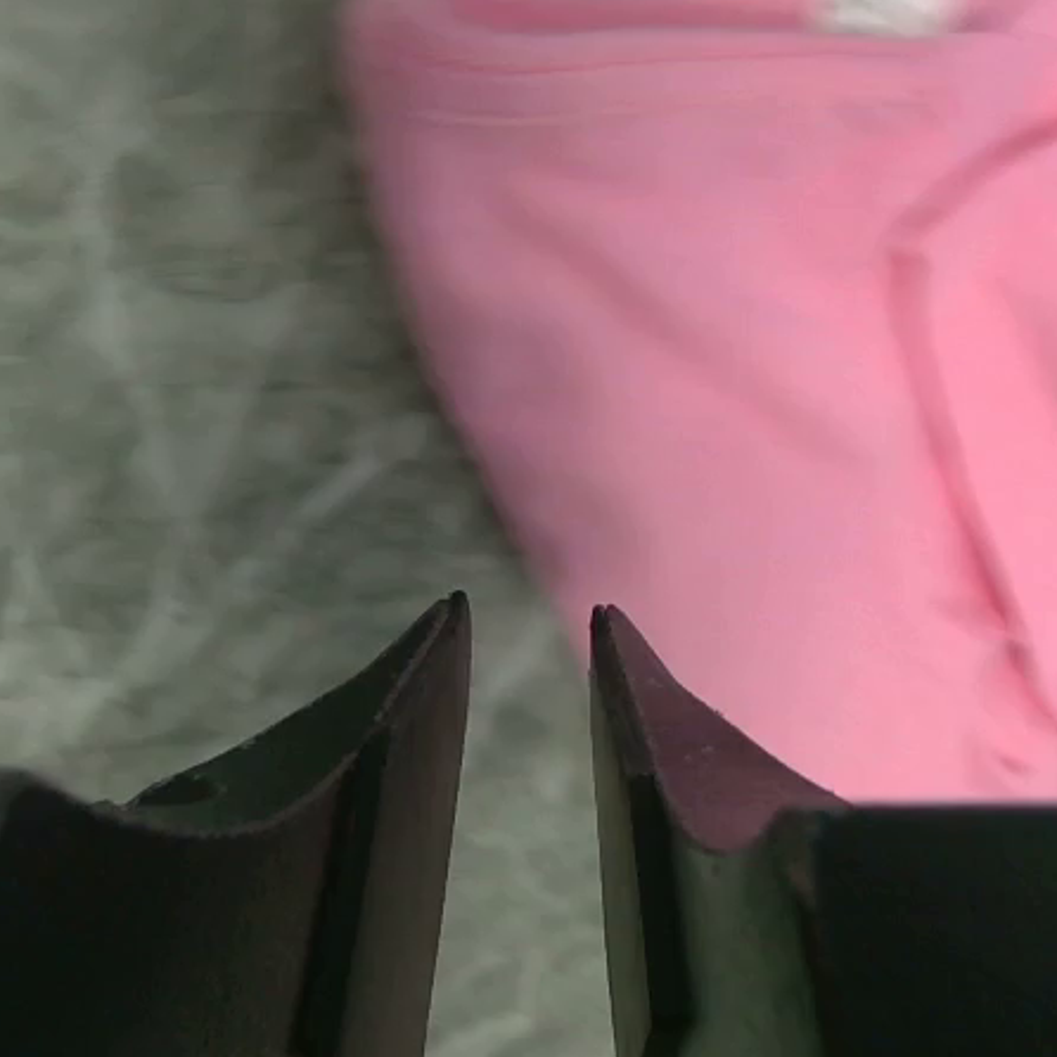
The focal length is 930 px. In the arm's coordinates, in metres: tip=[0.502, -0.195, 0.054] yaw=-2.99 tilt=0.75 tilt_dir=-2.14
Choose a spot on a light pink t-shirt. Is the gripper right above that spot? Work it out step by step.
Light pink t-shirt: pixel (844, 351)
Going straight down, the gripper lands at: (449, 559)
Error right in the image ~ 0.088 m
Error up in the image ~ 0.034 m
Image right, in the arm's axes = (cos(yaw), sin(yaw)) = (cos(-2.99), sin(-2.99)) = (-0.989, -0.151)
Image up, in the arm's axes = (-sin(yaw), cos(yaw)) = (0.151, -0.989)
Move = error right * image right + error up * image up = 0.088 * (-0.989, -0.151) + 0.034 * (0.151, -0.989) = (-0.082, -0.047) m
Target = tip + move = (0.502, -0.195) + (-0.082, -0.047) = (0.420, -0.242) m
Distance to move = sqrt((-0.082)**2 + (-0.047)**2) = 0.095 m
Lined up (within 0.02 m)? 0.095 >= 0.02, so no
